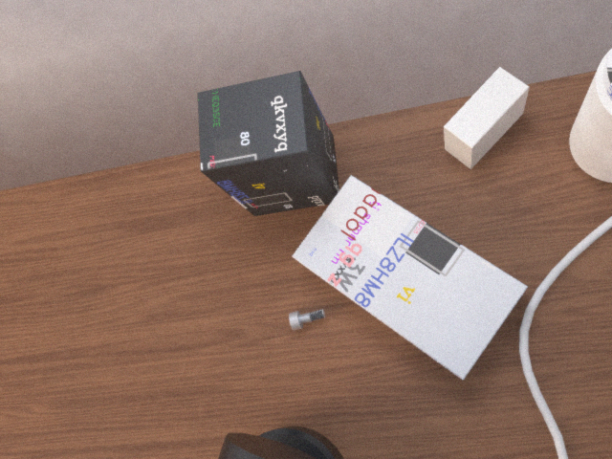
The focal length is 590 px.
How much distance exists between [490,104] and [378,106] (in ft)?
2.082

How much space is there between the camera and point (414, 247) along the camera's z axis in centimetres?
45.9

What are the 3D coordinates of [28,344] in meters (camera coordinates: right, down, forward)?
(-0.265, 0.110, 0.565)

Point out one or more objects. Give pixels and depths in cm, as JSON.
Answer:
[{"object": "bolt", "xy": [304, 318], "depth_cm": 49.3}, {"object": "box", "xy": [409, 275], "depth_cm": 45.4}]

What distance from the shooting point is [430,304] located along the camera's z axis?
445 millimetres

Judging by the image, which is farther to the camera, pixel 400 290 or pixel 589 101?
pixel 400 290

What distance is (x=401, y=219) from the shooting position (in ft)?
1.532

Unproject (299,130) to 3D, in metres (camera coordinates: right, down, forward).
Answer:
(-0.004, -0.069, 0.415)

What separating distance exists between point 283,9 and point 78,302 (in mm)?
467

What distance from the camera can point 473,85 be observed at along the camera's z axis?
1.041 meters

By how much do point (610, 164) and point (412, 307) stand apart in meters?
0.180

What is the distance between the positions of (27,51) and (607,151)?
749mm

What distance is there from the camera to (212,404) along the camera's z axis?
506 millimetres

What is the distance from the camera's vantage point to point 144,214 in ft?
1.867

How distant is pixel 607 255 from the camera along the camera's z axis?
45.9 centimetres

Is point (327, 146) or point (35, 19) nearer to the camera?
point (327, 146)

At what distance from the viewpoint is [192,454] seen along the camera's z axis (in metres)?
0.499

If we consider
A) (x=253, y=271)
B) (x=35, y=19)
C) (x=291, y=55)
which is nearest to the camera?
(x=253, y=271)
